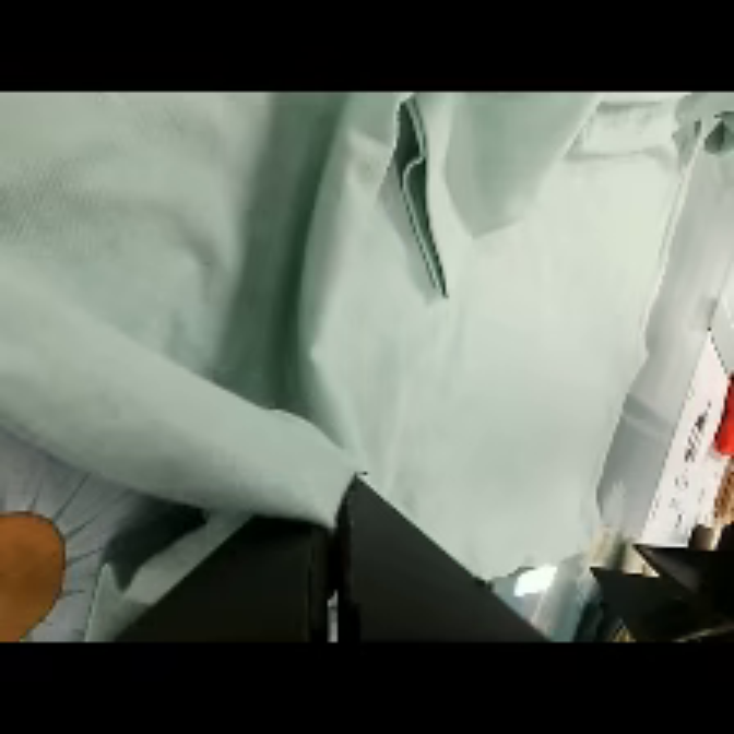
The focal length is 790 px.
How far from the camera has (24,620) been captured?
7.62 inches

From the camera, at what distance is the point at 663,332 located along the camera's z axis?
0.649 meters

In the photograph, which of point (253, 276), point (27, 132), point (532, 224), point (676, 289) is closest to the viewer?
point (27, 132)

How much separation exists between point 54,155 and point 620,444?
547mm

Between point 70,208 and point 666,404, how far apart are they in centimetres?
65.8

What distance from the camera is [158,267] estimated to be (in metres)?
0.200

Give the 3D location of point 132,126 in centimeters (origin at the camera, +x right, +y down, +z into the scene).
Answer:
(-4.9, -5.9, 18.2)

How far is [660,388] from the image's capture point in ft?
2.267

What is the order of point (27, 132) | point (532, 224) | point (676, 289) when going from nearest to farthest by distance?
point (27, 132)
point (532, 224)
point (676, 289)

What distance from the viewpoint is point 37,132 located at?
0.537 ft

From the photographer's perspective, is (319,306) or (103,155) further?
(319,306)

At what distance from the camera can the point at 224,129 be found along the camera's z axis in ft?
0.675

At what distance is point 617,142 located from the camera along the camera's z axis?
0.428m

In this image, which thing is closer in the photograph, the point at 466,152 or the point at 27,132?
the point at 27,132

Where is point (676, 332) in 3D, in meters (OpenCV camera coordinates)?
(0.292, -0.041, 0.688)

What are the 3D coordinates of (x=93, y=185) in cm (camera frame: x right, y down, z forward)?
(-5.6, -4.4, 17.8)

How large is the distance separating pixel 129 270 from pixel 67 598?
3.38 inches

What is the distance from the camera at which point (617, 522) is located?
685mm

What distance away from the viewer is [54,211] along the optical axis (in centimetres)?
17.2

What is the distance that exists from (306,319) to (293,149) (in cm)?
5.2

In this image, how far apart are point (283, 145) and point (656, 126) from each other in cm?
33.0

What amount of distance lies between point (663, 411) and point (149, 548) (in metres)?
0.610

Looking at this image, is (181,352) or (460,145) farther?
(460,145)
